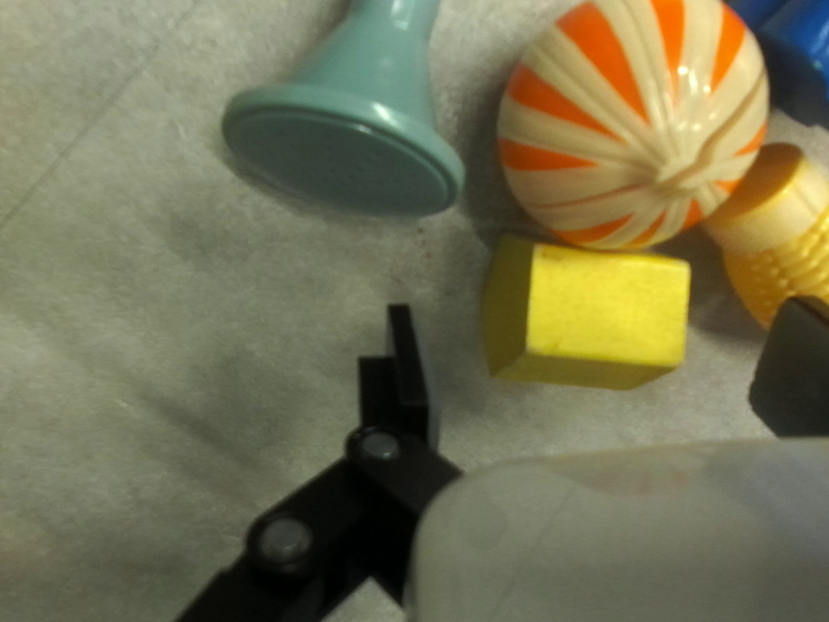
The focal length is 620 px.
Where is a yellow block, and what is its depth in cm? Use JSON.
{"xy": [603, 305], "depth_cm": 14.4}
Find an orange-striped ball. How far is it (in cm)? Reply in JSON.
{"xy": [626, 115], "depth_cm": 11.3}
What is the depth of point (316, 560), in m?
0.098
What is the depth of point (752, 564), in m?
0.067
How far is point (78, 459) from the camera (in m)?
0.204
